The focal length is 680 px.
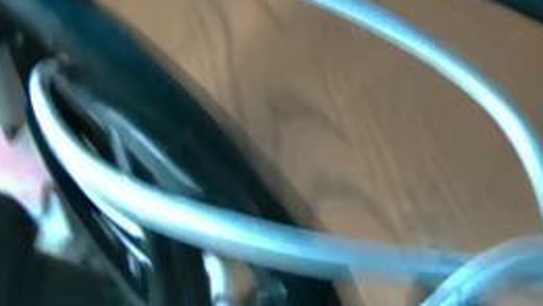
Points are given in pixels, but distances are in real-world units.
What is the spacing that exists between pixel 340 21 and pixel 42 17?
0.445 m

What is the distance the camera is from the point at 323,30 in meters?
0.539

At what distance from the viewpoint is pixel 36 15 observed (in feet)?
0.337

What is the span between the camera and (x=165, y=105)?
10.2 centimetres

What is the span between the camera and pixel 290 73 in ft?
1.788

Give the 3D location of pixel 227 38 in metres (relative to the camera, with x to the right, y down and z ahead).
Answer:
(-0.040, -0.110, 0.643)

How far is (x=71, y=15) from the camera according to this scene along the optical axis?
102 mm

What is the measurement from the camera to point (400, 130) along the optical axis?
43.3 cm

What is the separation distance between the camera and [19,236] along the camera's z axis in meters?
0.474

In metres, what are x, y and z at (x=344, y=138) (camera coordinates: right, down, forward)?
(0.051, -0.011, 0.466)

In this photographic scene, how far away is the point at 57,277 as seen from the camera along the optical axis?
1.635 ft

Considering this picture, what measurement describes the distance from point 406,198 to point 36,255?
0.258 metres

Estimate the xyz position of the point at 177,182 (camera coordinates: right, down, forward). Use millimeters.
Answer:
(-14, 4, 105)

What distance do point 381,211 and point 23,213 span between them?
24.3cm

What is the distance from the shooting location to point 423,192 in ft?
1.303
